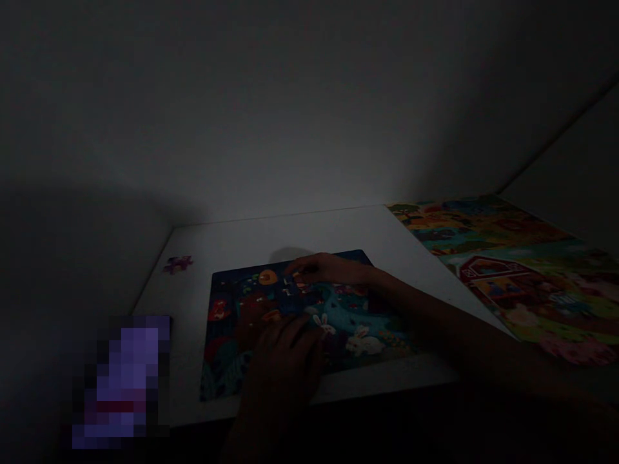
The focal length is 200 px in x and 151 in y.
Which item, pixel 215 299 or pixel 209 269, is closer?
pixel 215 299

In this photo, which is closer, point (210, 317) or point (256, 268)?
point (210, 317)

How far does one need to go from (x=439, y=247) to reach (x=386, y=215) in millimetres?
158

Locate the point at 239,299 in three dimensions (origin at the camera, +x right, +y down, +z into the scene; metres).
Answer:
(-0.123, 0.158, 0.342)

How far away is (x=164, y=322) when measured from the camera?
0.302 meters

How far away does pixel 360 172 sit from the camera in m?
0.563

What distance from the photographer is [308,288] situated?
35.9cm

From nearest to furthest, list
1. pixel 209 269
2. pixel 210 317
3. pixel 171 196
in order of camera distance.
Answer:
pixel 210 317 → pixel 209 269 → pixel 171 196

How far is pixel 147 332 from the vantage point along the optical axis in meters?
0.290

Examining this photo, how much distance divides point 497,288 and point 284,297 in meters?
0.366

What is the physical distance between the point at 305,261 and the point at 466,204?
0.526 metres

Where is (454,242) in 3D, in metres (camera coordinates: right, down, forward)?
(0.312, 0.030, 0.461)

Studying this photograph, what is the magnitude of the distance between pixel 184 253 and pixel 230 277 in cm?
14.9

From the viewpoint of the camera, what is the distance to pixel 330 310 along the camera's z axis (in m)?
0.327

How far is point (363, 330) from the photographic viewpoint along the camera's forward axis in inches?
11.93

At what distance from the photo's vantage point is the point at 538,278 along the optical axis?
1.272ft

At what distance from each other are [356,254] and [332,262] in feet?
0.364

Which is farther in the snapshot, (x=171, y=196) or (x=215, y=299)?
(x=171, y=196)

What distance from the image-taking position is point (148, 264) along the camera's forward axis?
1.362 feet

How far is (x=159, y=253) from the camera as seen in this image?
439 mm

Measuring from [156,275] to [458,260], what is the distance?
0.609 m

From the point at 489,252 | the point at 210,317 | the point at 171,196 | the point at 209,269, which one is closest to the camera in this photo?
the point at 210,317

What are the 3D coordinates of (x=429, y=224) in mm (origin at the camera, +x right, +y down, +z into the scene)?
(287, -23, 505)
